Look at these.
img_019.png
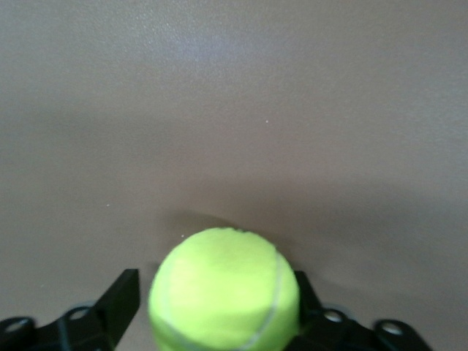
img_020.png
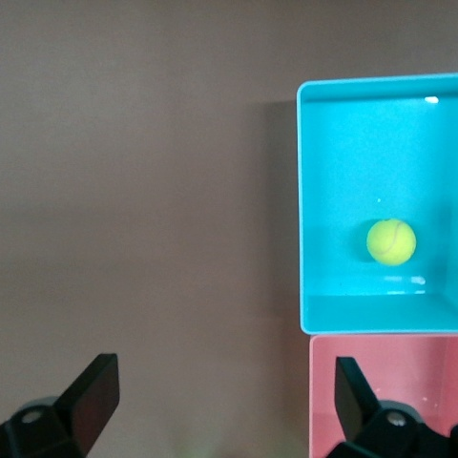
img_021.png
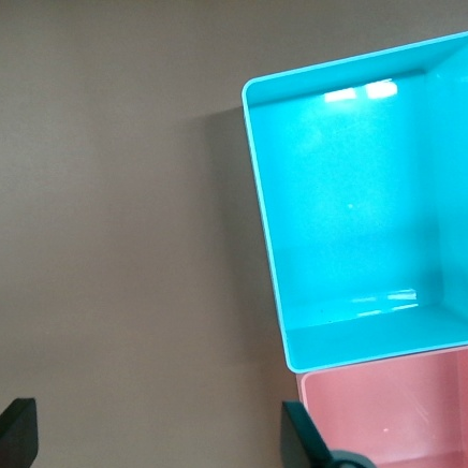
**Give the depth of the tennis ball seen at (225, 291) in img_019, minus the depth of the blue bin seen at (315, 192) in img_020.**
-43.3 centimeters

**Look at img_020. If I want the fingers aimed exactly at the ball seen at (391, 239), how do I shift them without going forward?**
20.2 centimeters right; 0.7 centimeters up

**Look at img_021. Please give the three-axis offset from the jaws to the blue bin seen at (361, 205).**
23.1 centimeters right; 8.5 centimeters up; 37.3 centimeters forward

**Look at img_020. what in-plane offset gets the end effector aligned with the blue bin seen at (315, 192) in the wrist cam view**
10.5 centimeters right; 7.1 centimeters up

